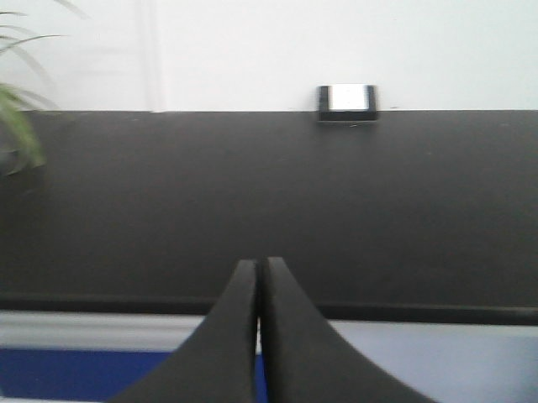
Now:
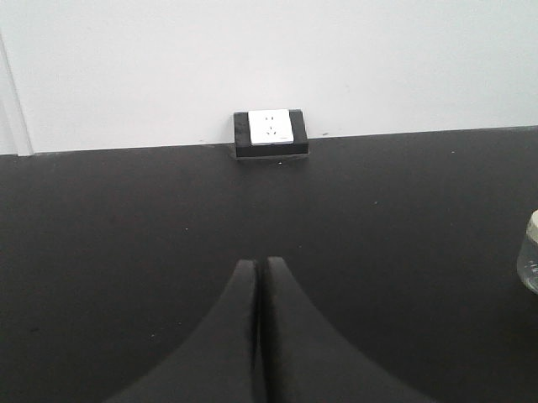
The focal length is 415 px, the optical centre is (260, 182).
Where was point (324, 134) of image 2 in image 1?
[395, 107]
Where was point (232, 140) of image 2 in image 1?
[316, 108]
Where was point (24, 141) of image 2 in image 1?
[158, 100]
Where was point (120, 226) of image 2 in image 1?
[232, 156]
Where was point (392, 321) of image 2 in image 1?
[428, 217]
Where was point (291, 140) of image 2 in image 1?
[364, 109]
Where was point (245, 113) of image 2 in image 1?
[328, 86]
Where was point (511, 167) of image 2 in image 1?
out of view
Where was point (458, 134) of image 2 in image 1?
[518, 113]
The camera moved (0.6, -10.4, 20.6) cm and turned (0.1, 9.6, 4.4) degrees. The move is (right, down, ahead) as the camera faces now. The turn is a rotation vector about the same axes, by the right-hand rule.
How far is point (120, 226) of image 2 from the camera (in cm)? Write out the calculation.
In image 1: (232, 156)
Lens distortion: small
Without the rotation = (232, 156) rotated by (-0.1, -9.6, -4.4) degrees = (159, 161)
Disparity in y = 161 − 226 = -65 px
Pixels from centre = 161 − 182 = -21 px
Depth = (focal length × move down − pixels from centre × move ahead) ÷ disparity = (415 × (-10.4) − (-21) × 20.6) ÷ (-65) = (-4316 − (-432.6)) ÷ (-65) = -3883.4 ÷ (-65) = 59.7 cm
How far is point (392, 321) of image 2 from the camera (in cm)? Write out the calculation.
In image 1: (428, 217)
Lens distortion: small
Without the rotation = (428, 217) rotated by (-0.1, -9.6, -4.4) degrees = (354, 206)
Disparity in y = 206 − 321 = -115 px
Pixels from centre = 206 − 182 = 24 px
Depth = (focal length × move down − pixels from centre × move ahead) ÷ disparity = (415 × (-10.4) − 24 × 20.6) ÷ (-115) = (-4316 − 494.4) ÷ (-115) = -4810.4 ÷ (-115) = 41.8 cm
